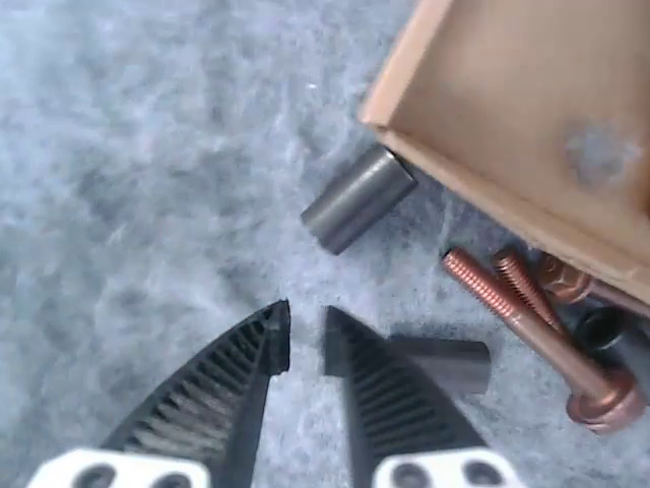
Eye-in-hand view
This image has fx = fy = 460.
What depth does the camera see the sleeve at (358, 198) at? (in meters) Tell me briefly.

It's about 0.143 m away.

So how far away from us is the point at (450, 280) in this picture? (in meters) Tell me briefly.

Close to 0.160 m.

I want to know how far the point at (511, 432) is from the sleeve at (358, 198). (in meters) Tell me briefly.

Roughly 0.110 m in a straight line.

